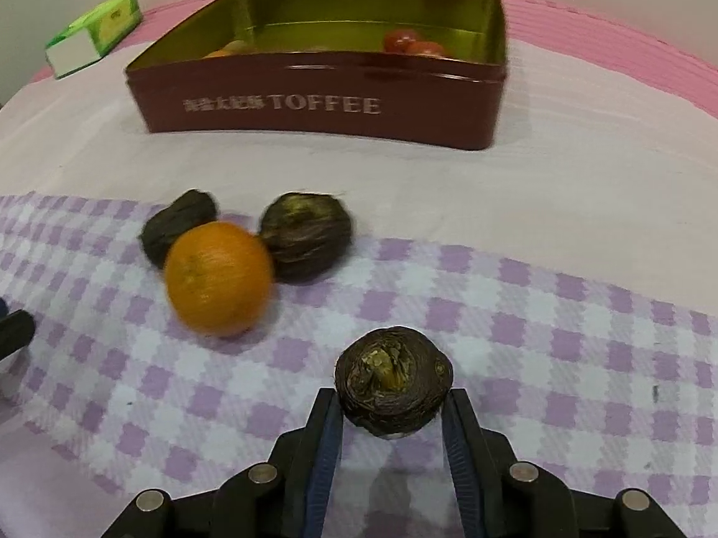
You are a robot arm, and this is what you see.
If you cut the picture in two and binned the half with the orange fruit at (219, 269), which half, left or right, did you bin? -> left
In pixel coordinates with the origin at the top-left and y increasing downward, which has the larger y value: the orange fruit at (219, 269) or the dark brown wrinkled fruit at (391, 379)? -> the dark brown wrinkled fruit
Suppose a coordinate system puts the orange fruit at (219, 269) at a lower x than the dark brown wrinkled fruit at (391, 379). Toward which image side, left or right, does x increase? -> right
